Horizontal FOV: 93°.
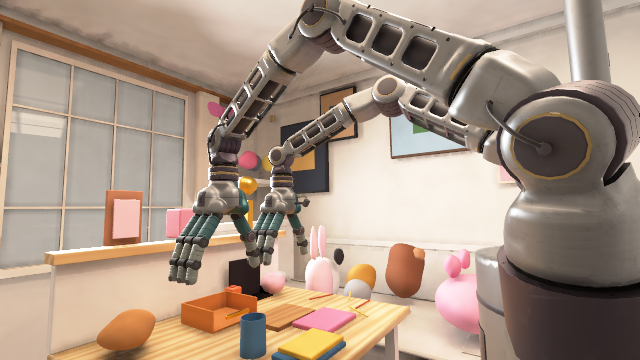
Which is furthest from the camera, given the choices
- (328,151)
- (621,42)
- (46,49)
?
(328,151)

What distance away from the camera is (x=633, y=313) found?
34.4 cm

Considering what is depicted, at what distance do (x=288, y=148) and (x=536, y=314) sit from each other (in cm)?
84.1

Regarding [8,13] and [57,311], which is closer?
[57,311]

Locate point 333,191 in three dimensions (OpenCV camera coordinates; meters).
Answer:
(0.144, 0.123, 3.241)

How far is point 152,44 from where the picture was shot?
2538 mm

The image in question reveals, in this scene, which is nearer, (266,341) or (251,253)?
(251,253)

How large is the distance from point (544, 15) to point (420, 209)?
1723 millimetres

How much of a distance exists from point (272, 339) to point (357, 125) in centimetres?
235.8

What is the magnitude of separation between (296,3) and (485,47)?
1961mm

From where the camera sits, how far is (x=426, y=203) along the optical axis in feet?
8.808

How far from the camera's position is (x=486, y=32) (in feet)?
8.015

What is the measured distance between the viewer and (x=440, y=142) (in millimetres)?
2601

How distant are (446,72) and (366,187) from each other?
8.546ft

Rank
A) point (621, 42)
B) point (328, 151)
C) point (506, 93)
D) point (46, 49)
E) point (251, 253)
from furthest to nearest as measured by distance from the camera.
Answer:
1. point (328, 151)
2. point (46, 49)
3. point (621, 42)
4. point (251, 253)
5. point (506, 93)

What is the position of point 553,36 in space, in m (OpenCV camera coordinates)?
(1.729, -1.063, 2.251)

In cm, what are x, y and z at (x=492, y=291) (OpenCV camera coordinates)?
(28.9, 18.7, 51.0)

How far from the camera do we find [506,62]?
0.398m

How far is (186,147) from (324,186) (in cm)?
147.3

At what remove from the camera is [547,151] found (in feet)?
1.160

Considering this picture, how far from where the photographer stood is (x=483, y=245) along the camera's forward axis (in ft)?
7.914

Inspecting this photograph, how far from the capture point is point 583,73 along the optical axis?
0.528 metres

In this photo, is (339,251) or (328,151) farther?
(328,151)
